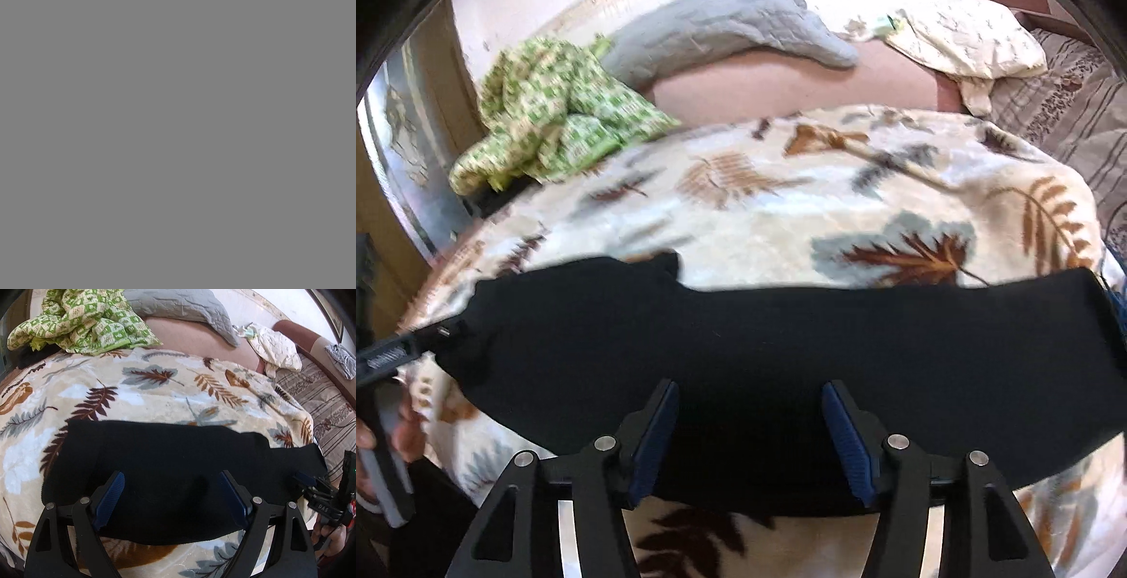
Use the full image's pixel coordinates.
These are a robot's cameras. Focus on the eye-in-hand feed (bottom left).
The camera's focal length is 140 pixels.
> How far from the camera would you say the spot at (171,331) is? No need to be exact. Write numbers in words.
Forty-eight centimetres
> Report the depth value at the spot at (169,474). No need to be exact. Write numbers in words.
Fourteen centimetres
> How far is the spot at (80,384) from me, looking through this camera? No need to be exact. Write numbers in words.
Twenty centimetres
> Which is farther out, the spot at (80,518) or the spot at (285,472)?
The spot at (285,472)
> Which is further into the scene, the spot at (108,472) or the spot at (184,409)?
The spot at (184,409)
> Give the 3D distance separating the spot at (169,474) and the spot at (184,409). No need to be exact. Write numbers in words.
Fifteen centimetres
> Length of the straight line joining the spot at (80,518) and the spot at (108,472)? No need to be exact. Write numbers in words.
Seven centimetres
